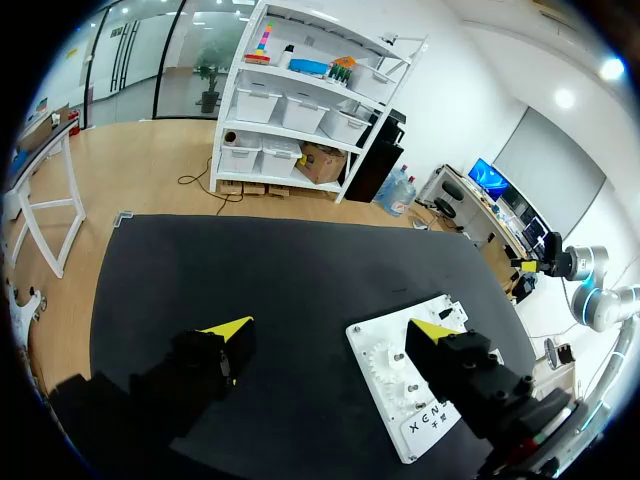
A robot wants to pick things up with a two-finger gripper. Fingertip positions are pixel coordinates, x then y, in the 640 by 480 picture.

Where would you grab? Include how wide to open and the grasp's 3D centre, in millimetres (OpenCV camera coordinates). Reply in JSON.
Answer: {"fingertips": [[395, 406], [409, 371]], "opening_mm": 63, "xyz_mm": [103, 202, 232]}

